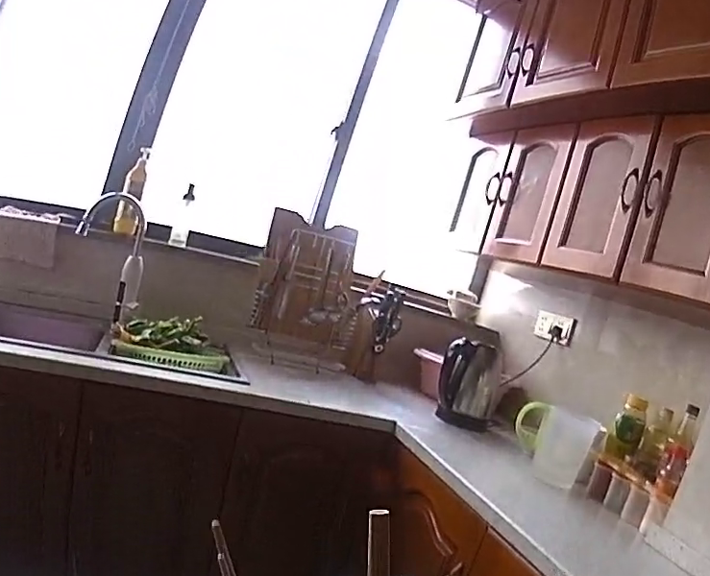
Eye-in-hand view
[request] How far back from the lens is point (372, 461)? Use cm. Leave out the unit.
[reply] 134.8
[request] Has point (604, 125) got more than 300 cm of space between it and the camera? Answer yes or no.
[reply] no
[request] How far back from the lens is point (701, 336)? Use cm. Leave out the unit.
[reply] 133.6
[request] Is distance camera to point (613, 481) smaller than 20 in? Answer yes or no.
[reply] no
